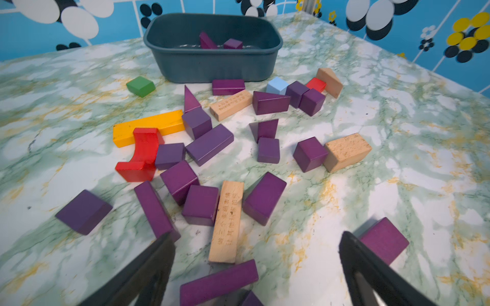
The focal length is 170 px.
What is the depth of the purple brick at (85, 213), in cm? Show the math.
Physical size: about 3.4 cm
Edge pixels: (71, 200), (97, 224)
Size in pixels = sqrt((97 - 71)^2 + (224 - 200)^2) = 35 px
Distance from the camera = focal length * physical size / size in pixels = 170 * 3.4 / 35 = 16.5 cm
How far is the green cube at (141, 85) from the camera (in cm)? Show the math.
Physical size: about 3.5 cm
Edge pixels: (132, 92), (149, 80)
Size in pixels = sqrt((149 - 132)^2 + (92 - 80)^2) = 21 px
Distance from the camera = focal length * physical size / size in pixels = 170 * 3.5 / 21 = 28.3 cm
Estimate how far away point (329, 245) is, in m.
0.182
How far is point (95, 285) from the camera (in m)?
0.148
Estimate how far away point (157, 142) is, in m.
0.221
